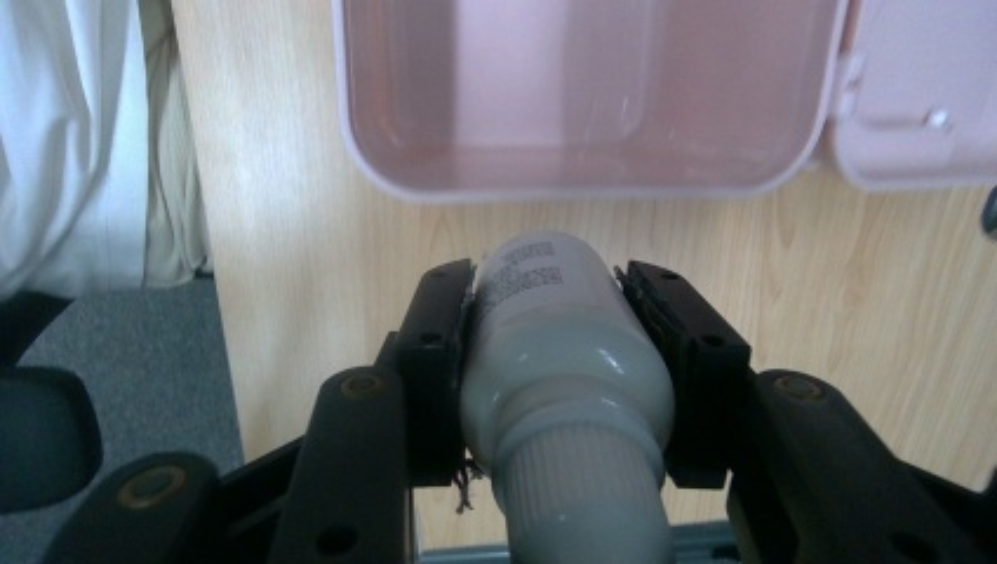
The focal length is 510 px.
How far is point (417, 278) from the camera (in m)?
0.300
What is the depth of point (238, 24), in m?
0.244
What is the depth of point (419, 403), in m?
0.076
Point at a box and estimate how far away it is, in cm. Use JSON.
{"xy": [518, 99], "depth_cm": 27.5}
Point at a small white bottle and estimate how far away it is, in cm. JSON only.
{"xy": [565, 393], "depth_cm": 6.6}
